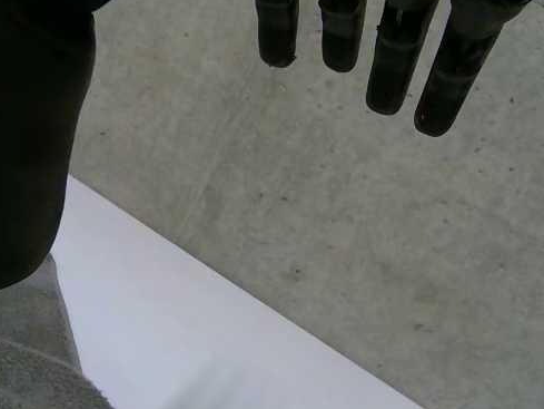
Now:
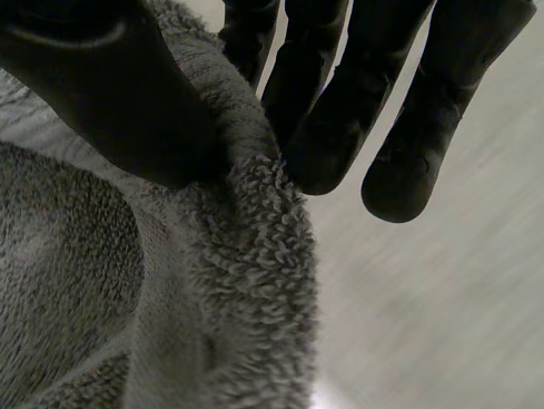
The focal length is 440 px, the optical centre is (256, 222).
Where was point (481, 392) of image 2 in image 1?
[519, 342]
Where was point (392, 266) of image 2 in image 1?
[419, 253]
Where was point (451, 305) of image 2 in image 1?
[476, 274]
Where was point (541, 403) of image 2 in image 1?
out of view
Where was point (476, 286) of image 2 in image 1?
[494, 254]
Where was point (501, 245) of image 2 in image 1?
[506, 215]
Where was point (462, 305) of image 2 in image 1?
[486, 272]
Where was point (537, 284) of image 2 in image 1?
out of view
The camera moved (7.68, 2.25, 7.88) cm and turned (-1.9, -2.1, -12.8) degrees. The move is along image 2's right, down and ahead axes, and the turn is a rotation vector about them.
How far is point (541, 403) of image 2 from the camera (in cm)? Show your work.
In image 1: out of view, so can't triangulate
Depth by eye ≈ 51.6 cm
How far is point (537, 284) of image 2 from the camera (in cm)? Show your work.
In image 1: out of view, so can't triangulate
Depth by eye ≈ 50.6 cm
